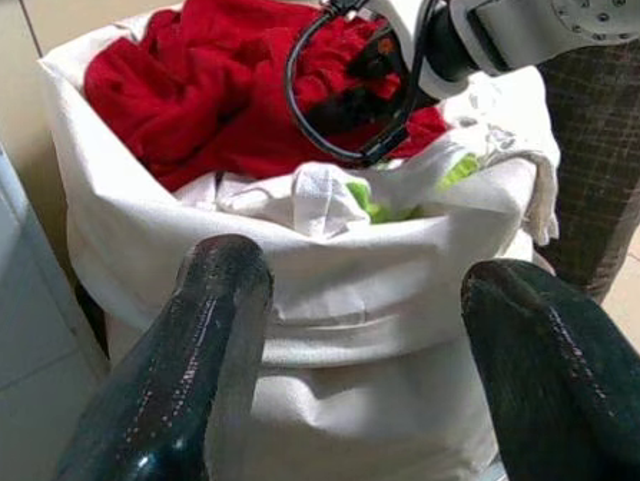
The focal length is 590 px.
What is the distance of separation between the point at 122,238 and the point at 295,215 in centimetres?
10.0

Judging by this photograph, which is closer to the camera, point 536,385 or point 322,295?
point 536,385

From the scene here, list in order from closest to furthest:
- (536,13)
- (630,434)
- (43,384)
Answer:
(630,434) < (536,13) < (43,384)

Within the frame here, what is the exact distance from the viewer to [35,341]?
40.6 cm

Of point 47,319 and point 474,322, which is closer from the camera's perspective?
point 474,322

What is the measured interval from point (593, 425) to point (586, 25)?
0.286 metres

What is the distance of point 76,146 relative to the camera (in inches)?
13.26

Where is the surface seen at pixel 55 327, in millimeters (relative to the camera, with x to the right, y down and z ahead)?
(-188, 61, 411)

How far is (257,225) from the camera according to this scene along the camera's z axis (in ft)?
0.974

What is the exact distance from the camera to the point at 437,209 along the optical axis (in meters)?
0.329

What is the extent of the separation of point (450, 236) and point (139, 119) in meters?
0.223

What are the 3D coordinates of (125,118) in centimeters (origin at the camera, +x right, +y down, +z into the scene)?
(-13.3, -8.4, 39.3)

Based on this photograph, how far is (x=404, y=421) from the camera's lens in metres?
0.364

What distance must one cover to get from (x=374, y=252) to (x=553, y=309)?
0.750 feet

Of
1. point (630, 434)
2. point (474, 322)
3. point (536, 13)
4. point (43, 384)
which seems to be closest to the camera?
point (630, 434)

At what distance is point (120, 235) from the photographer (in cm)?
32.6

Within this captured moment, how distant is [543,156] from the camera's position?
14.65 inches

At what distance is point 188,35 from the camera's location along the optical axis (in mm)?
451

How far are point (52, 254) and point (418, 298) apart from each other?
0.766ft

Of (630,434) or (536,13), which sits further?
(536,13)

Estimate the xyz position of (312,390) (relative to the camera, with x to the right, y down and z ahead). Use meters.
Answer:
(-0.004, 0.086, 0.337)

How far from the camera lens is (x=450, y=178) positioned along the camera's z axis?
1.090ft

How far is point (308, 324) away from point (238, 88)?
19.3 cm
